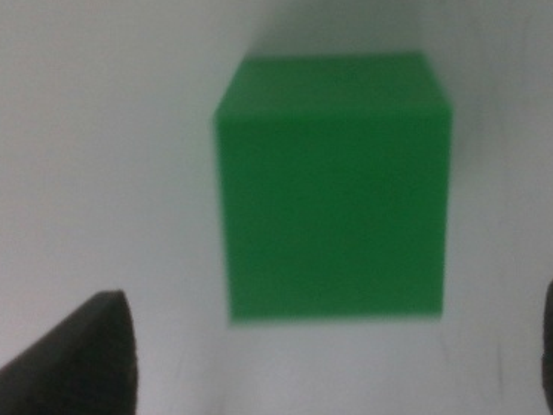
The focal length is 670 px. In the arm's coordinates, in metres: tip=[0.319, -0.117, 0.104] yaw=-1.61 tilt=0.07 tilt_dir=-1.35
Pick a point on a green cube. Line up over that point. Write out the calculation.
Green cube: at (335, 186)
Where the gripper would land: (333, 268)
Offset right in the picture ≈ 0.000 m
Offset up in the picture ≈ 0.019 m
Picture right, in the arm's axes = (cos(yaw), sin(yaw)) = (cos(-1.61), sin(-1.61)) = (-0.039, -0.999)
Picture up, in the arm's axes = (-sin(yaw), cos(yaw)) = (0.999, -0.039)
Move = offset right × picture right + offset up × picture up = 0.000 × (-0.039, -0.999) + 0.019 × (0.999, -0.039) = (0.019, -0.001) m
Target = tip + move = (0.319, -0.117) + (0.019, -0.001) = (0.338, -0.118) m
Distance to move = √(0.019² + (-0.001)²) = 0.019 m
Lined up before the move (within 0.02 m)? 0.019 < 0.02, so yes
